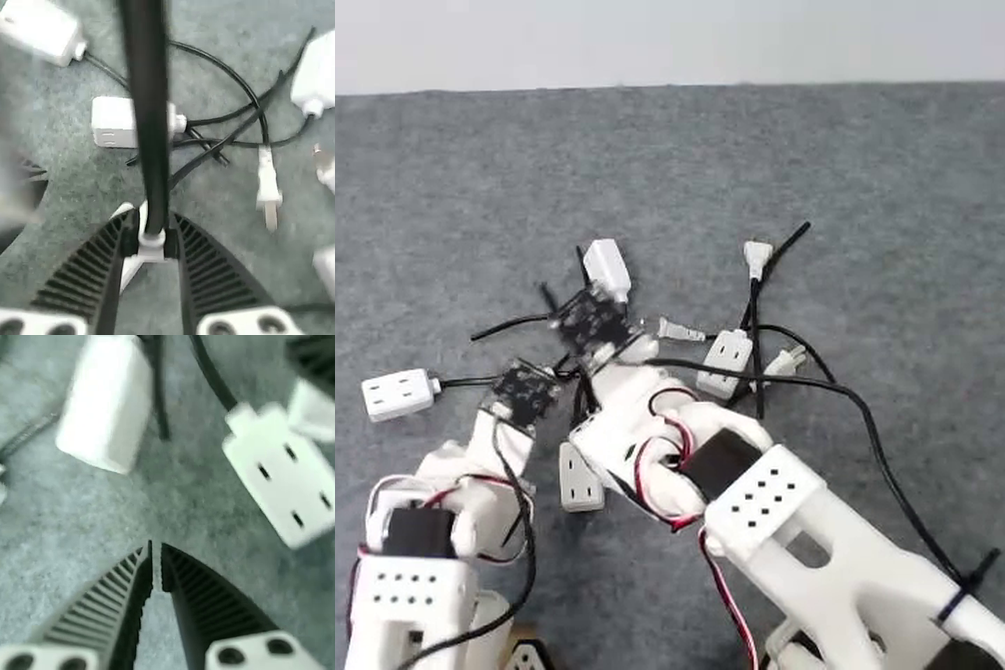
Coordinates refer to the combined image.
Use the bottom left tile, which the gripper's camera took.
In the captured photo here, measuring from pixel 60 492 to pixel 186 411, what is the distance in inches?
2.89

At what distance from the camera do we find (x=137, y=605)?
3.95 inches

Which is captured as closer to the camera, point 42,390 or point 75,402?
point 75,402

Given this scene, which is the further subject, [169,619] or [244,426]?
[169,619]

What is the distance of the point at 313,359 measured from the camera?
0.192ft

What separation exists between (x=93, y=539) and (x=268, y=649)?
10.5 cm

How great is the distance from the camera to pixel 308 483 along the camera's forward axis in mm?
114

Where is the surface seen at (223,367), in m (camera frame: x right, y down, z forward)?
(0.025, -0.060, 0.139)

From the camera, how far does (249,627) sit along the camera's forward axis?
3.12 inches

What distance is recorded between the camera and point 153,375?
143mm

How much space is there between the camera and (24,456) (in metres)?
0.164

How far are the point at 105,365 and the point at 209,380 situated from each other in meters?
0.046

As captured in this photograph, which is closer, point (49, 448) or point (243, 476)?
point (243, 476)

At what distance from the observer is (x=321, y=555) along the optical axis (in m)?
0.133

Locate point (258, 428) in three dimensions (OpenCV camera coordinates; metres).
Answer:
(0.035, -0.028, 0.119)

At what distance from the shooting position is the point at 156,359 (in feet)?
0.463

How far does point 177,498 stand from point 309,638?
85mm

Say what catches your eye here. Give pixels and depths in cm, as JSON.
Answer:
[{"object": "white socket", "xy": [288, 484], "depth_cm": 11.6}]
